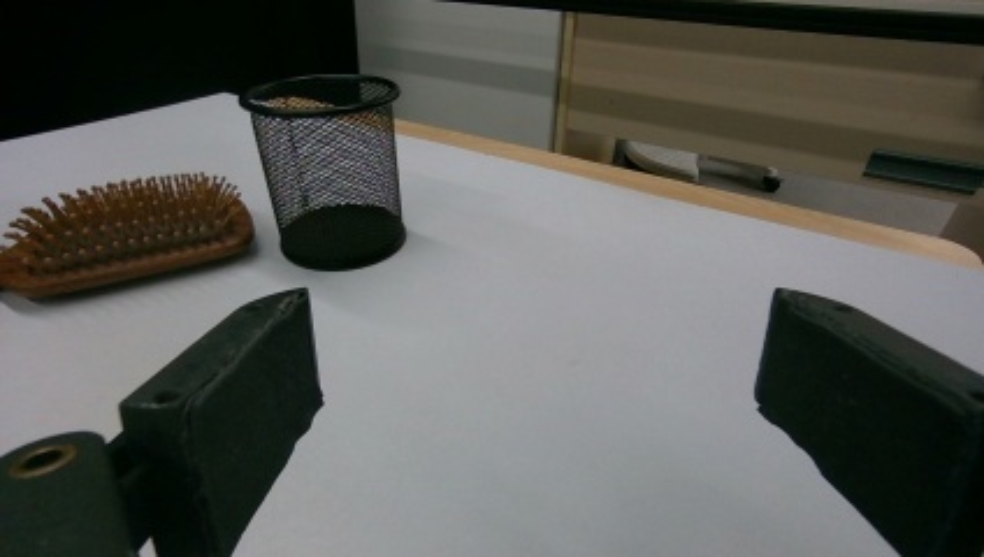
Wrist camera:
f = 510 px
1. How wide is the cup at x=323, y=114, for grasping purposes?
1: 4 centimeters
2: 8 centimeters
2: 8 centimeters
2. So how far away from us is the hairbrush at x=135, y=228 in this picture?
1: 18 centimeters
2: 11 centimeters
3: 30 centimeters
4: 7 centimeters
3: 30 centimeters
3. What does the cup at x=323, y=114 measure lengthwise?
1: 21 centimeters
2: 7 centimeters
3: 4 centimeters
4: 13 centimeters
4: 13 centimeters
